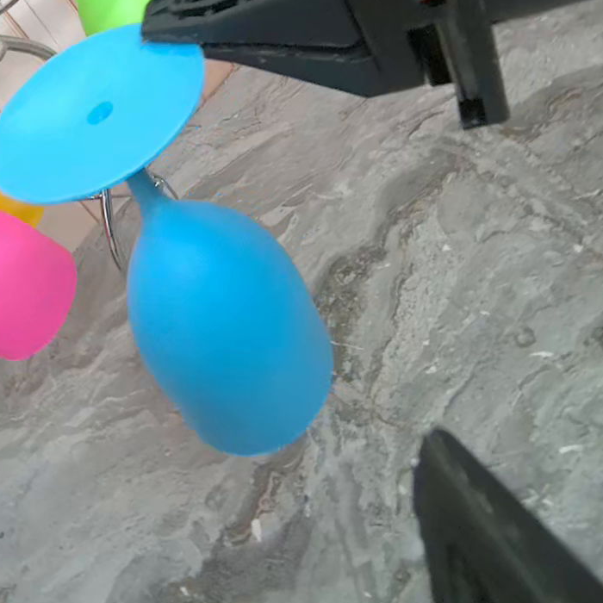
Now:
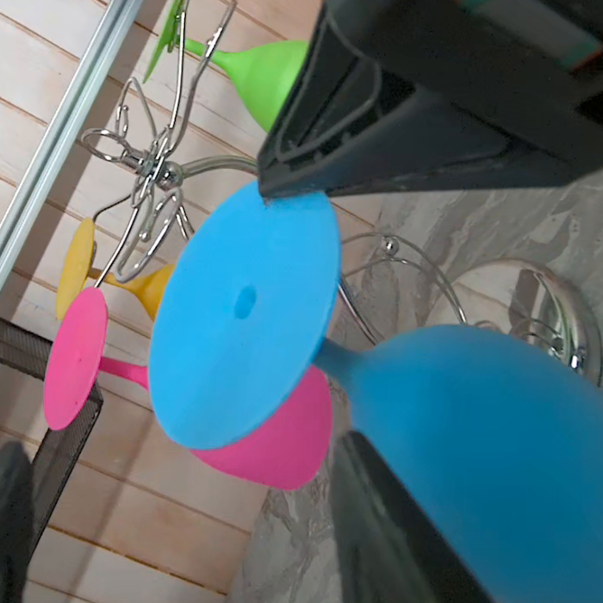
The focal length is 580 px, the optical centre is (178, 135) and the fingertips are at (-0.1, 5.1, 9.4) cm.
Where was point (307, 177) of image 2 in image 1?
[192, 26]
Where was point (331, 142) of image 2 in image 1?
[226, 2]
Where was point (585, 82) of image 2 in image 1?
[422, 11]
